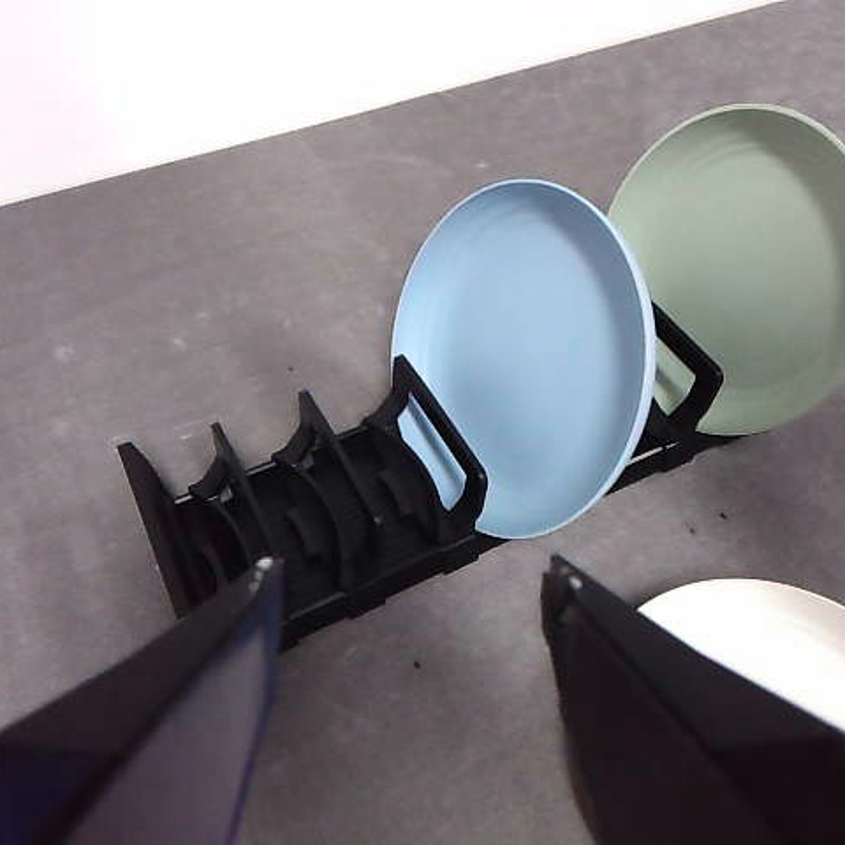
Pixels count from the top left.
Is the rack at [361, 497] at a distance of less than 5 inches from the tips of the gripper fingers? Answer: nope
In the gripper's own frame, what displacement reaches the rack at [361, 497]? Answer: 1.1 inches left, then 4.5 inches down, then 10.7 inches forward
